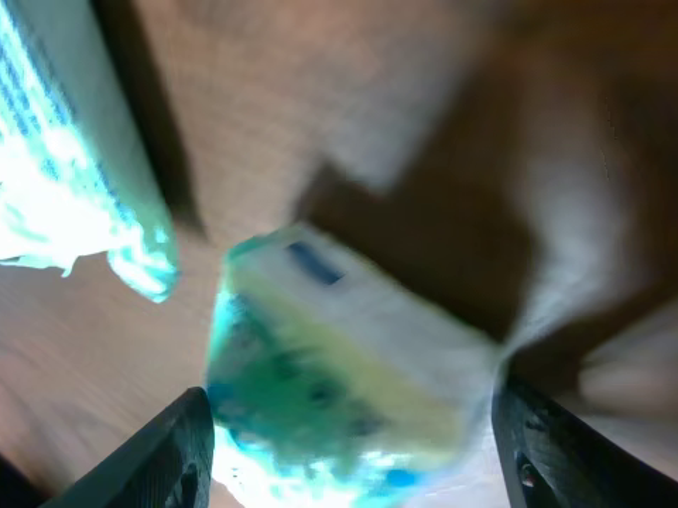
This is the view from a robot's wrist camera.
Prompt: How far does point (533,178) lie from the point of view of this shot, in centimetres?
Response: Around 7.4 centimetres.

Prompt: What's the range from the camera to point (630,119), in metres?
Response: Somewhere near 0.064 metres.

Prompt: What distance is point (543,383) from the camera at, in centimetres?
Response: Close to 9.1 centimetres.

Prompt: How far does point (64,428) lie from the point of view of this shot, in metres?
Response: 0.253 metres from the camera.

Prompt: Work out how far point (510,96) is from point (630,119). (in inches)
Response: roughly 0.7 inches

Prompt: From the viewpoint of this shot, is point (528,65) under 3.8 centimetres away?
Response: no

